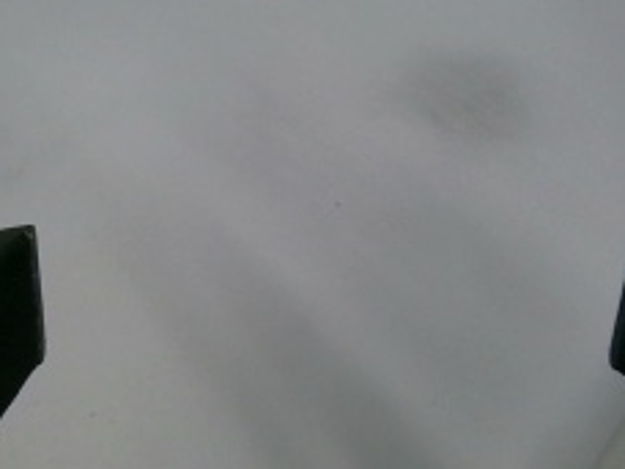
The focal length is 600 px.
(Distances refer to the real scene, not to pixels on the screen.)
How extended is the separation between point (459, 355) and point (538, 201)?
0.078 m

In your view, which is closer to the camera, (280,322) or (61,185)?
(280,322)

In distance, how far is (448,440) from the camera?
0.217 metres

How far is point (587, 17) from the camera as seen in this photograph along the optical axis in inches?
12.17

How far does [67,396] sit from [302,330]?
9.2cm

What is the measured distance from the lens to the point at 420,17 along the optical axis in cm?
31.0

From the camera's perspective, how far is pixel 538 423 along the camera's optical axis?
0.219 meters

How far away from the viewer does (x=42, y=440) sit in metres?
0.214

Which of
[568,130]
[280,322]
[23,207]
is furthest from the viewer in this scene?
[568,130]

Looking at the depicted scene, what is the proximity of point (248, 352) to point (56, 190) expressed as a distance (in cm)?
11.6

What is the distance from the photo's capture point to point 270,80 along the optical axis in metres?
0.290

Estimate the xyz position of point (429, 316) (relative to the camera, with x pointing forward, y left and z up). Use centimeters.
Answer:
(23.7, -4.4, -3.1)

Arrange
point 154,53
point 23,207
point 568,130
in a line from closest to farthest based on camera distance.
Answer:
point 23,207 → point 568,130 → point 154,53

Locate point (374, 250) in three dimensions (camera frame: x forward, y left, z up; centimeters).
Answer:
(24.9, -2.5, -0.6)

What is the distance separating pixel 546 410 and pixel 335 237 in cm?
10.0

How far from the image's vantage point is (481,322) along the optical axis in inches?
9.30

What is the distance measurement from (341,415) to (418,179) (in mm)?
106

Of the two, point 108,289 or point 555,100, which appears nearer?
point 108,289

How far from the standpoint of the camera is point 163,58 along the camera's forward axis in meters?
0.297

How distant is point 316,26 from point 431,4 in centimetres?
6.2

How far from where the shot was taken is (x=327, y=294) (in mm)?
240

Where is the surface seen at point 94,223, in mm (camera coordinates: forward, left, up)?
(254, 95, 5)

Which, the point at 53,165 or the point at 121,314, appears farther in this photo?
the point at 53,165
